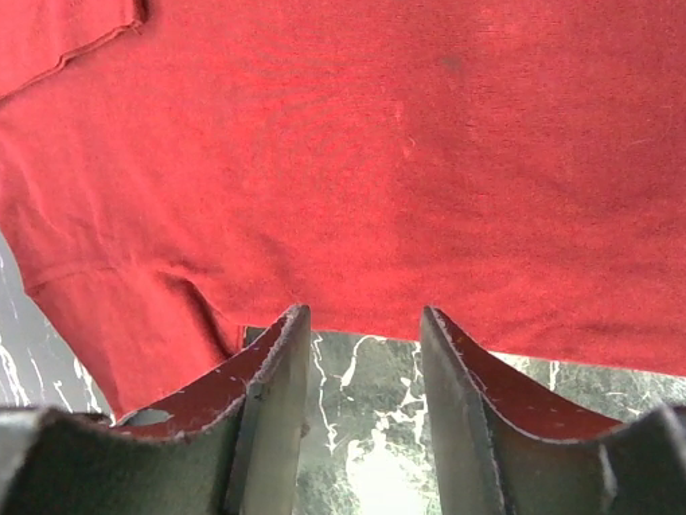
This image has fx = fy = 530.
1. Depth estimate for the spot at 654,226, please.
The depth of the spot at 654,226 is 170 mm.
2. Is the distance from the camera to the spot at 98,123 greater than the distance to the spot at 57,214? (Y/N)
N.
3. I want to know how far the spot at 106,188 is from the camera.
From the lens, the spot at 106,188 is about 327 mm away.
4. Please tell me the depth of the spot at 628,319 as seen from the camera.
The picture puts the spot at 628,319 at a depth of 184 mm.
